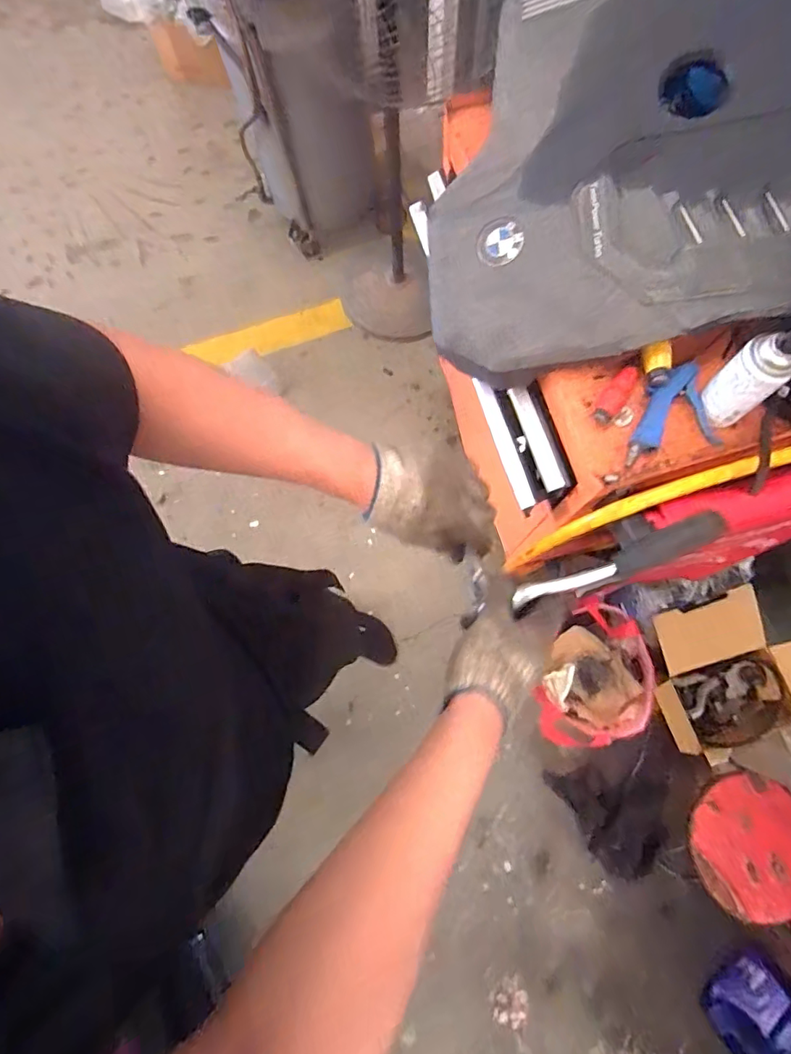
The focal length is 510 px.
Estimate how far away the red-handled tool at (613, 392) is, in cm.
68.4
